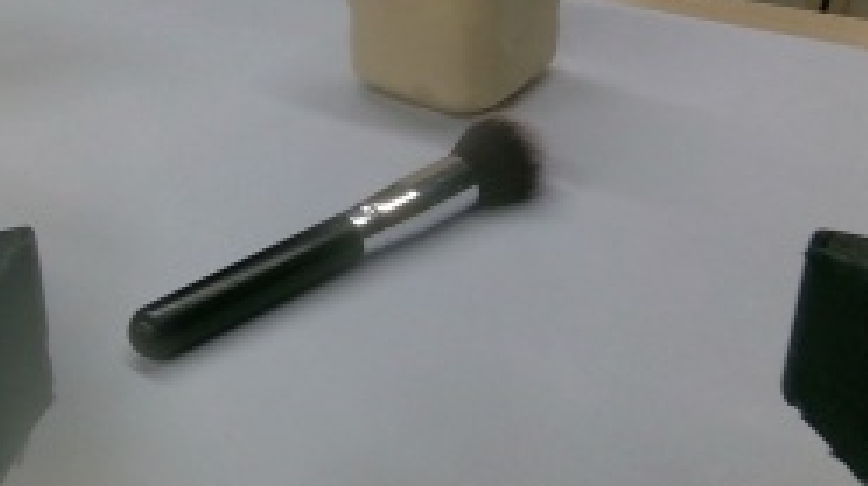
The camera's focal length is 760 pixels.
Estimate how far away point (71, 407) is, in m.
0.218
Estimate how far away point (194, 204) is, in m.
0.299
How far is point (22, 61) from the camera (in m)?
0.432
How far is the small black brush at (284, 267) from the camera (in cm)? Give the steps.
Physical size ≈ 15.5 cm
Edge pixels: (134, 343), (535, 143)
Apparent size = √((535 − 134)² + (343 − 143)²) = 448 px
Distance from the camera = focal length × physical size / apparent size = 760 × 15.5 / 448 = 26.3 cm
